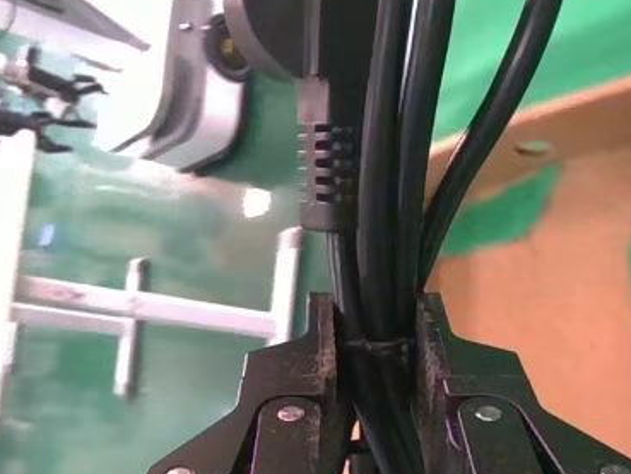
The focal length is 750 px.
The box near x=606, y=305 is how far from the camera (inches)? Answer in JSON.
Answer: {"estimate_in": 12.7}
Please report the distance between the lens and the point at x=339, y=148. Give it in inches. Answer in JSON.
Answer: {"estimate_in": 6.1}
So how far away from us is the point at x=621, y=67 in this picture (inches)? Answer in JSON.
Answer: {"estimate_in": 13.2}
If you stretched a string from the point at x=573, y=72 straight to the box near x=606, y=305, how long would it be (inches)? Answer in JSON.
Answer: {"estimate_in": 4.4}
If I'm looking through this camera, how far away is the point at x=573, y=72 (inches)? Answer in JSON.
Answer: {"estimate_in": 14.0}
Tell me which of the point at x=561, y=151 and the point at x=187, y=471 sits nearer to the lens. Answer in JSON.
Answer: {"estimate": "point at x=187, y=471"}
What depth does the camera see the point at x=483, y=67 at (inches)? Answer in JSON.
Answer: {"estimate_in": 16.0}
